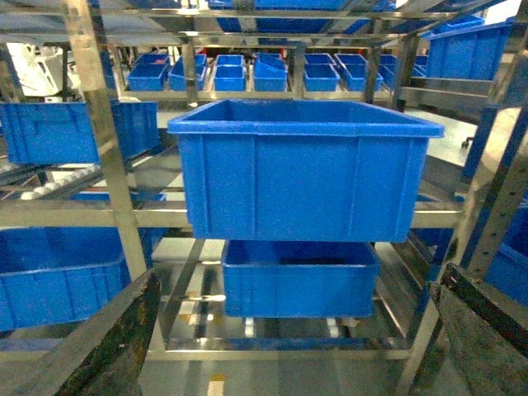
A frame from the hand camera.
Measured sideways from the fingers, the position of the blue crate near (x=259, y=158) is 0.023m to the left.
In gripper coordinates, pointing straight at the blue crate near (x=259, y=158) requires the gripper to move down.
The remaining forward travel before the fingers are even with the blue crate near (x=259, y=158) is 0.328m.
